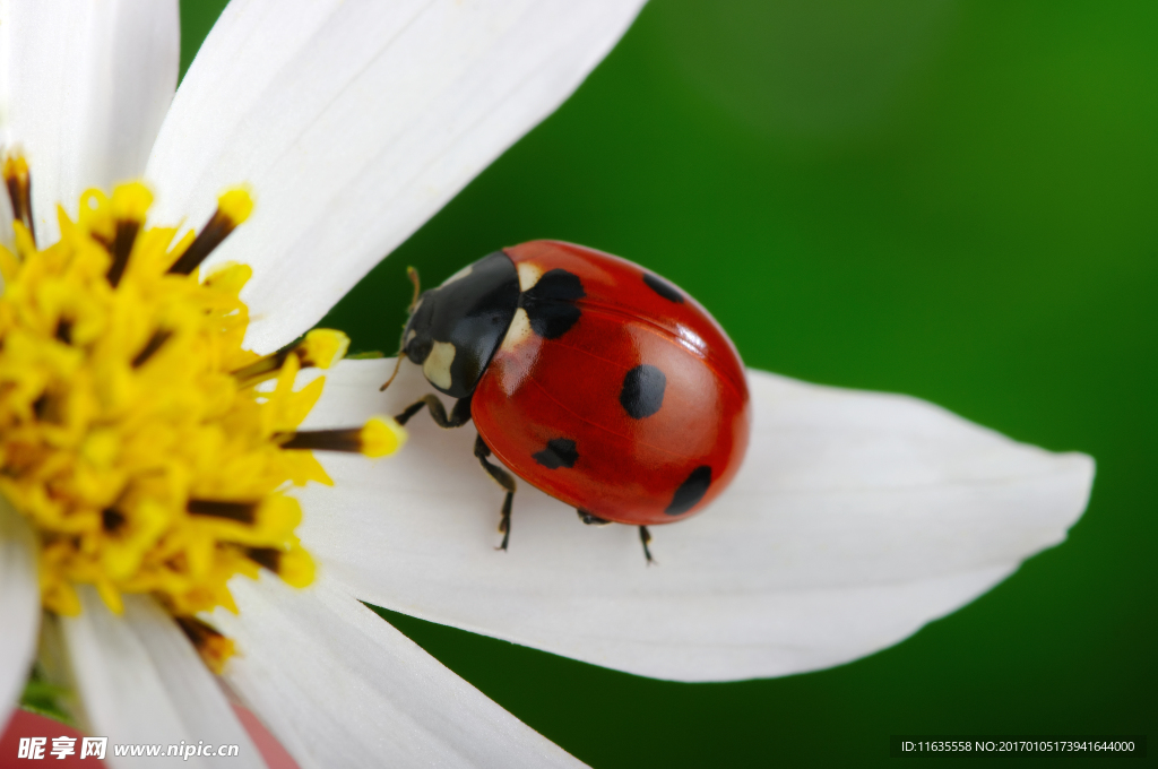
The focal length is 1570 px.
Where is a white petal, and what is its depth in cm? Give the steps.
Pixel: (728, 569)
Opposite edges: (305, 545), (1076, 517)
Span in pixels = sqrt((1076 - 305)^2 + (545 - 517)^2) = 772 px
Physical span ≈ 1.6 cm
Distance from the camera = focal length * physical span / span in pixels = 1570 * 1.6 / 772 = 3.3 cm
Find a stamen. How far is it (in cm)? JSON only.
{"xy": [352, 438], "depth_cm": 3.0}
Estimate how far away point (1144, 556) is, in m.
0.042
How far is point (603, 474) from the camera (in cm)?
3.1
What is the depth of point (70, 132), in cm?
3.0
